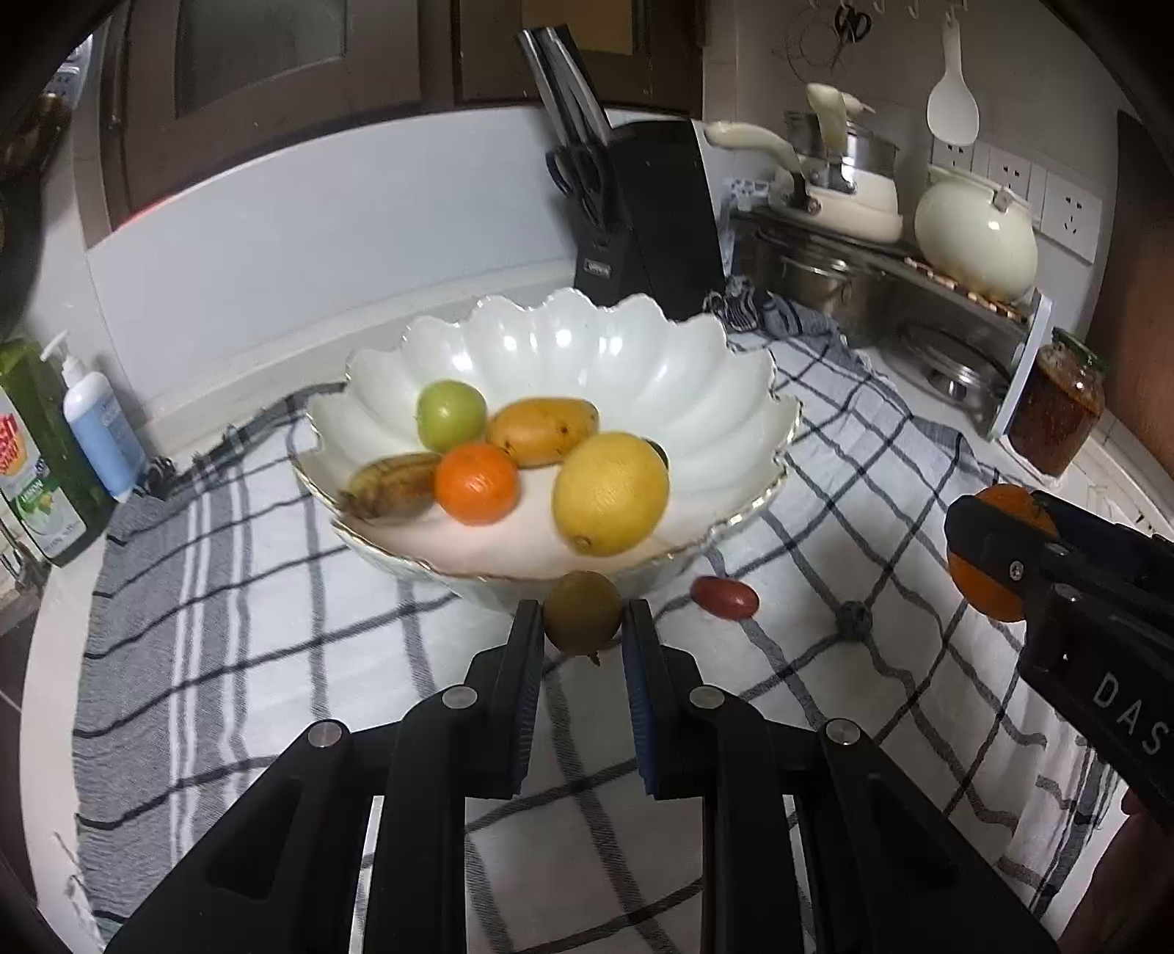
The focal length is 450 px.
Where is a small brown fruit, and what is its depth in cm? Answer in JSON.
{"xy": [581, 614], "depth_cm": 11.4}
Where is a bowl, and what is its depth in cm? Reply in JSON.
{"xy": [741, 409], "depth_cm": 26.9}
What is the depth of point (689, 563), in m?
0.168
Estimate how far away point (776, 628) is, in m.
0.202
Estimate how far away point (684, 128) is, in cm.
31.1
